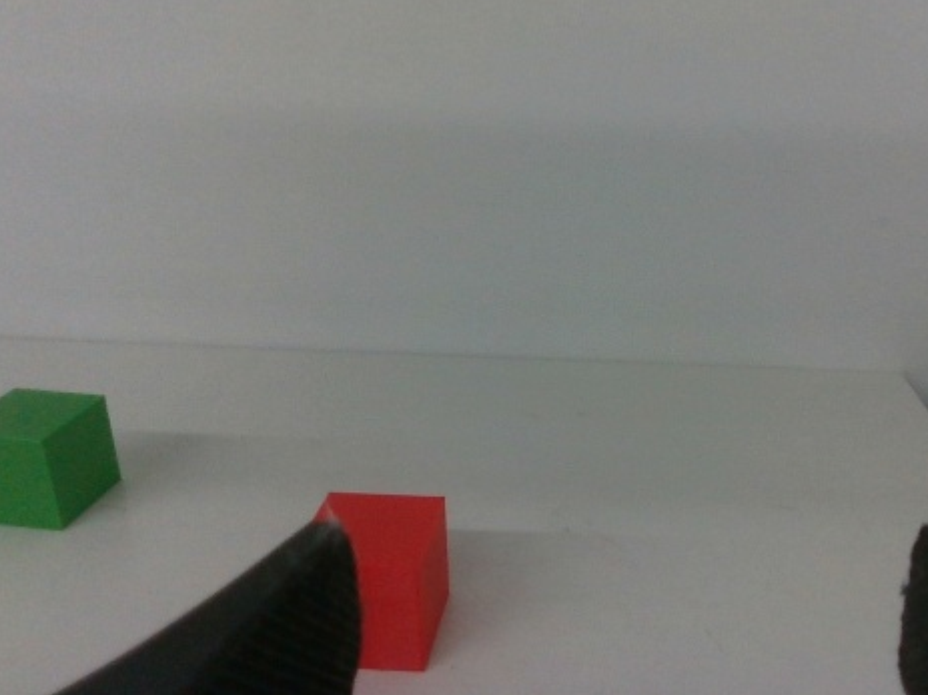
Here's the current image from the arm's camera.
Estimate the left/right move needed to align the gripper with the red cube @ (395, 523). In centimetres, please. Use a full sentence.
To be in line with the red cube @ (395, 523), the fingertips should slide 8.3 centimetres left.
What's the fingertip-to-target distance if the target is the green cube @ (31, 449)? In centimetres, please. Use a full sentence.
From the fingertips, the distance to the green cube @ (31, 449) comes to 41.5 centimetres.
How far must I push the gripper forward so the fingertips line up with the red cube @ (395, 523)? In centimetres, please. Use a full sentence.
Moving straight along its axis, the tool tip reaches the level of the red cube @ (395, 523) after 21.6 centimetres.
